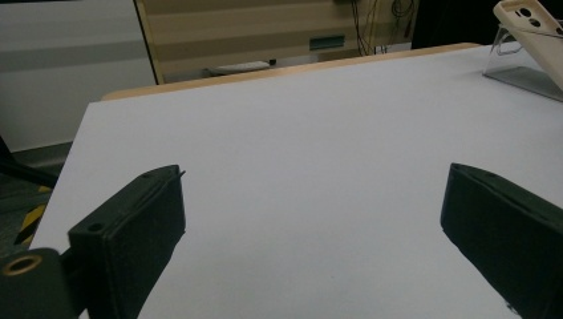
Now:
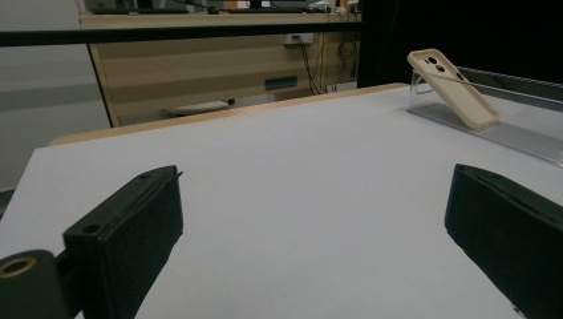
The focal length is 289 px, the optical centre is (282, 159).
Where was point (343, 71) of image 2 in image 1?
[396, 30]
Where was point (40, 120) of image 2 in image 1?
[93, 76]
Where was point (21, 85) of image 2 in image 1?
[75, 41]
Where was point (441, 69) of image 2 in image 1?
[536, 24]
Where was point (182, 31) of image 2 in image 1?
out of view
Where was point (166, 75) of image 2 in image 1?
[209, 32]
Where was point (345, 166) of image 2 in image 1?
[411, 136]
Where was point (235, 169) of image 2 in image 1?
[287, 133]
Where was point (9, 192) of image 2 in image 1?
[69, 144]
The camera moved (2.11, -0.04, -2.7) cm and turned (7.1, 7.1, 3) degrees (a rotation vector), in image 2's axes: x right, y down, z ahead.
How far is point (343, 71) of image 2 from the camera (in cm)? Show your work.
Match in image 1: (396, 30)
Lens distortion: small
With the camera's turn undone = (396, 30) rotated by (-7.1, -7.1, -3) degrees = (347, 70)
Parallax in x = 347 − 343 = 4 px, too small to triangulate
Estimated depth ≈ 186.4 cm
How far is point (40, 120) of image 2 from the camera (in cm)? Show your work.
Match in image 1: (93, 76)
Lens distortion: small
With the camera's turn undone = (93, 76) rotated by (-7.1, -7.1, -3) degrees = (40, 119)
Parallax in y = 119 − 120 = -1 px, too small to triangulate
Estimated depth ≈ 119.2 cm
